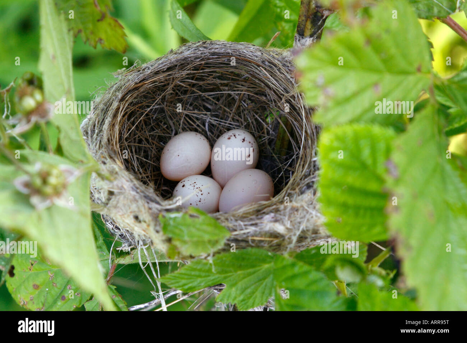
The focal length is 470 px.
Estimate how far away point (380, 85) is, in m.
0.084
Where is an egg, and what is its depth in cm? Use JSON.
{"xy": [233, 155], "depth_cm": 16.0}
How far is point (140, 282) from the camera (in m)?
0.164
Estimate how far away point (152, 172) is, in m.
0.167
